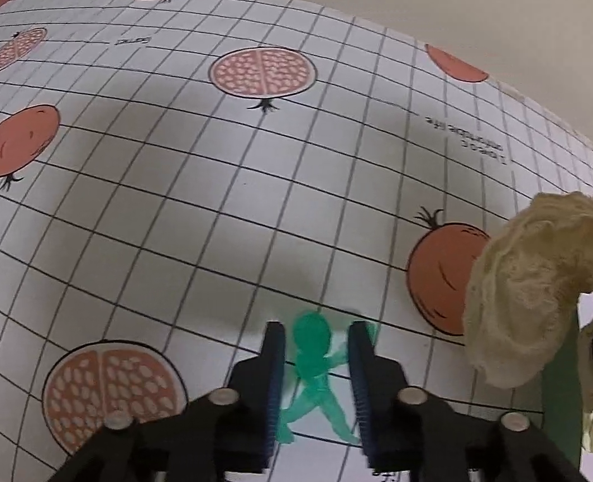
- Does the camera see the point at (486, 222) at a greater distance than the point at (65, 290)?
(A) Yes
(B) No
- A
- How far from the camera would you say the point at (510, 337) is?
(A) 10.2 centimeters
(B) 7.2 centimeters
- A
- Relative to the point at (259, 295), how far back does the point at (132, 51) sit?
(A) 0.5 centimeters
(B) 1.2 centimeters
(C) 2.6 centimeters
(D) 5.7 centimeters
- D
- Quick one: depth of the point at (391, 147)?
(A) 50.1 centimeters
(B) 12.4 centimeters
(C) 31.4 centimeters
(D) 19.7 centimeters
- D
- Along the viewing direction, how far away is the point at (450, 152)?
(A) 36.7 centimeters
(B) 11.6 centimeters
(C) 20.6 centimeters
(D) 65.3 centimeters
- C
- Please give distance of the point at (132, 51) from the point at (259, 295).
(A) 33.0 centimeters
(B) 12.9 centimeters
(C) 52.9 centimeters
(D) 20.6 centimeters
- D
